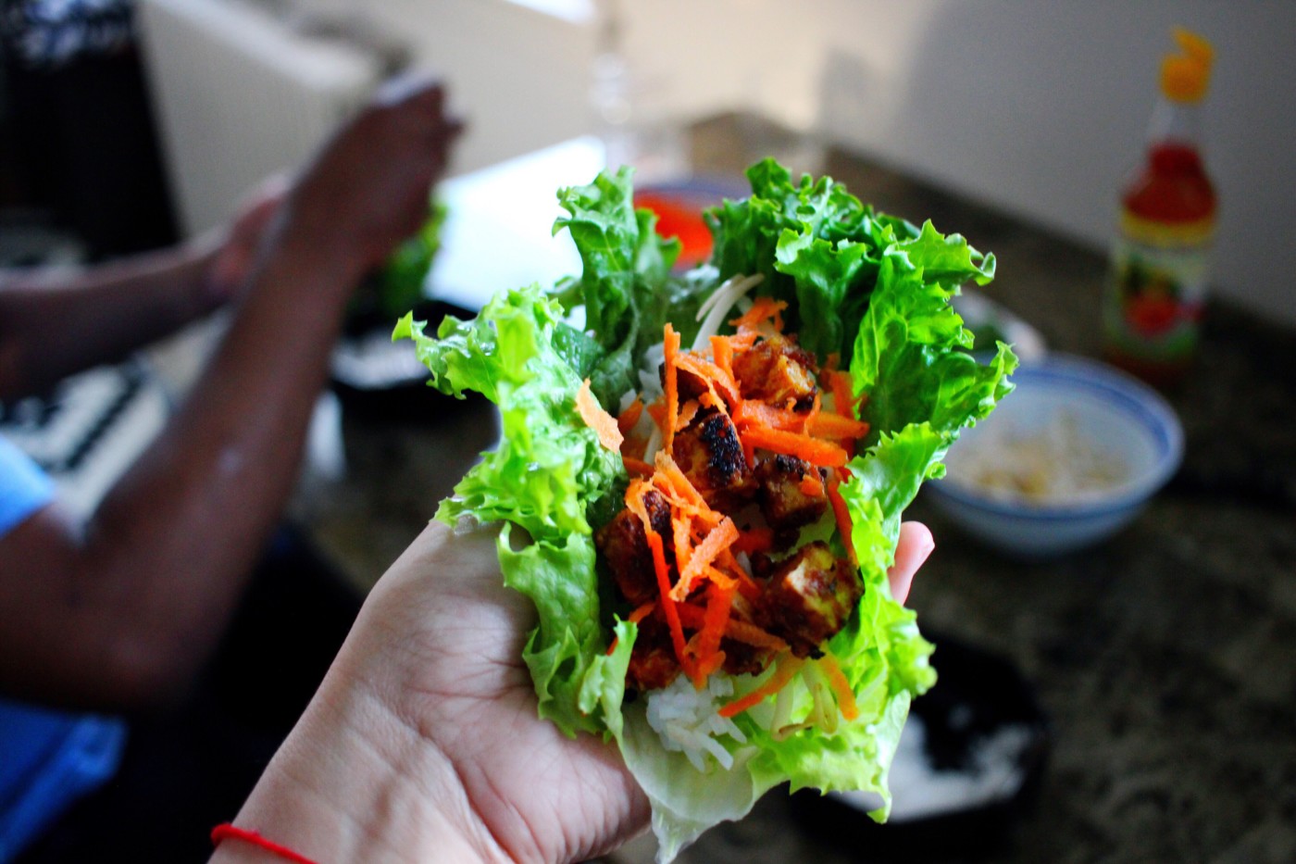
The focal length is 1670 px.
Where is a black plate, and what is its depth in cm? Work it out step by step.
Pixel: (952, 759)
Edge pixels: (861, 860), (1029, 683)
Apparent size = √((1029 − 861)² + (860 − 683)²) = 244 px
True size ≈ 9.4 cm
Depth = focal length × true size / apparent size = 1670 × 9.4 / 244 = 64.3 cm
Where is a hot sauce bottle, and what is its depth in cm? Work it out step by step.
Pixel: (1165, 231)
Edge pixels: (1147, 379), (1191, 34)
Apparent size = √((1191 − 1147)² + (379 − 34)²) = 348 px
True size ≈ 16.6 cm
Depth = focal length × true size / apparent size = 1670 × 16.6 / 348 = 79.7 cm
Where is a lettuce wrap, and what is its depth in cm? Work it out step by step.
Pixel: (586, 482)
Edge pixels: (674, 855), (757, 165)
Apparent size = √((757 − 674)² + (855 − 165)²) = 695 px
True size ≈ 20.8 cm
Depth = focal length × true size / apparent size = 1670 × 20.8 / 695 = 50.0 cm
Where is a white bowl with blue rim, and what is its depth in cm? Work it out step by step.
Pixel: (1059, 459)
Edge pixels: (945, 514), (1168, 405)
Apparent size = √((1168 − 945)² + (514 − 405)²) = 248 px
True size ≈ 11.4 cm
Depth = focal length × true size / apparent size = 1670 × 11.4 / 248 = 76.8 cm
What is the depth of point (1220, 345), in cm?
88.6
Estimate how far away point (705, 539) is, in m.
0.492
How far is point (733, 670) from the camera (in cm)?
49.8
